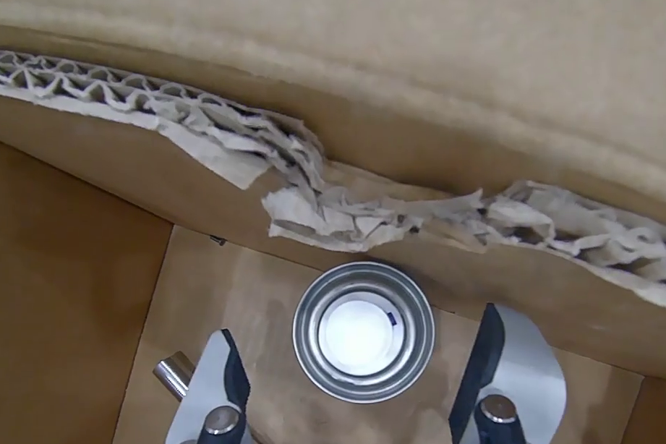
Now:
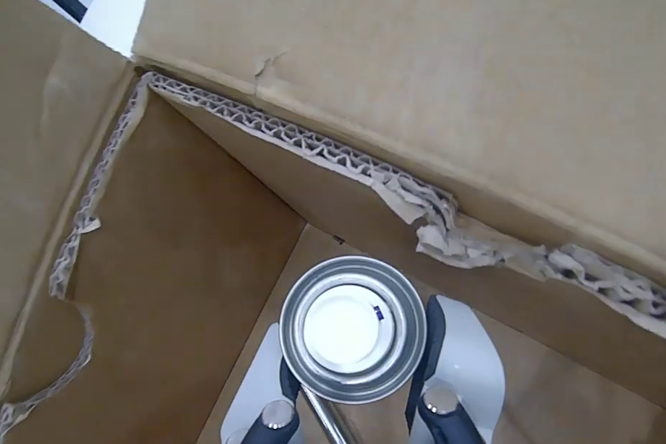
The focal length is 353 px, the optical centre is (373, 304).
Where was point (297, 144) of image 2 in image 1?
[20, 82]
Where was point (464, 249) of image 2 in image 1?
[351, 221]
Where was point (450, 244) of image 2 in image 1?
[327, 217]
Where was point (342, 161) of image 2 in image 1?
[98, 95]
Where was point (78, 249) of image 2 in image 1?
out of view
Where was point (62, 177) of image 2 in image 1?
out of view
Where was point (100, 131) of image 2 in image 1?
out of view
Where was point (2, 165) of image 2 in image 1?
out of view
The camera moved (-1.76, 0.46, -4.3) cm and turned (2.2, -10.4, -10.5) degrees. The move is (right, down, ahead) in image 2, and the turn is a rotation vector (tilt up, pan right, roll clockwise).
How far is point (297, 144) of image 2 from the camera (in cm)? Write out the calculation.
Same point in image 1: (20, 82)
Lens distortion: too large to triangulate
Depth by eye ≈ 10.7 cm
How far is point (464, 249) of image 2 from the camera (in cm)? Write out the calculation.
Same point in image 1: (351, 221)
Lens distortion: small
Without the rotation = (351, 221) rotated by (-2.2, 10.4, 10.5) degrees = (429, 238)
Shift in x = 429 - 464 = -35 px
Pixels from centre = 429 - 373 = 56 px
Depth = (focal length * move right - pixels from centre * move ahead) / shift = (353 * (-1.76) - 56 * (-4.3)) / (-35) = (-621.28 - (-240.8)) / (-35) = -380.48 / (-35) = 10.9 cm
